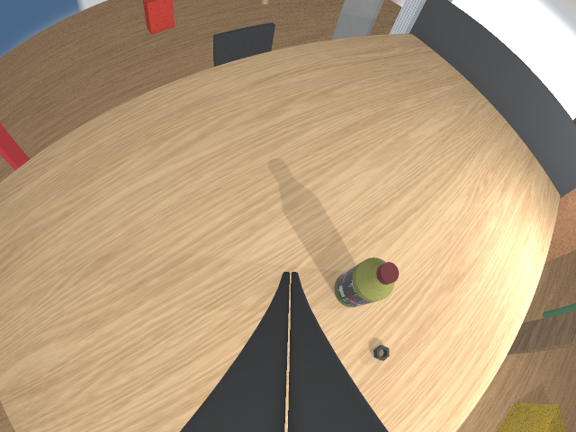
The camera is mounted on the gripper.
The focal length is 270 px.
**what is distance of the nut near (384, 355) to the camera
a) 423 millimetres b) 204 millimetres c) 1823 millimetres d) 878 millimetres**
a

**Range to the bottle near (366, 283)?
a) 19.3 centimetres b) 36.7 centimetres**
b

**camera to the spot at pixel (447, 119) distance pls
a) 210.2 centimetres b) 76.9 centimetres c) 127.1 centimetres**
b

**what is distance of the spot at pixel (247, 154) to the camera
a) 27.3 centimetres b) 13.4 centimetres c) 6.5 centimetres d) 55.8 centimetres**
d

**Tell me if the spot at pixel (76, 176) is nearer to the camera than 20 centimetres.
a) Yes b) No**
b

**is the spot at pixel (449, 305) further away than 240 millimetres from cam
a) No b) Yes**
b

